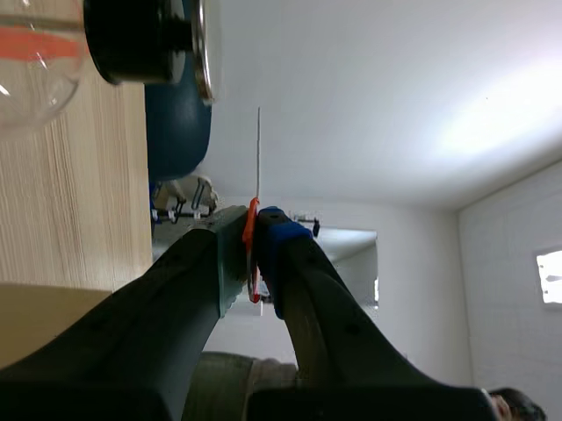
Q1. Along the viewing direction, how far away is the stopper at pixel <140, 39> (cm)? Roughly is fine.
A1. 12 cm

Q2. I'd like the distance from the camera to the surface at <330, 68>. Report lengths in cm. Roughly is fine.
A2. 126 cm

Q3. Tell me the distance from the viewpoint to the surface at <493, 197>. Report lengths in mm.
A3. 2303 mm

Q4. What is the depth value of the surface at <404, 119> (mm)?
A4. 1554 mm

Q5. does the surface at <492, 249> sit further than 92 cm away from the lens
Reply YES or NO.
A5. YES

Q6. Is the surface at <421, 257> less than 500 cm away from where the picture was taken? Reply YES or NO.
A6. YES

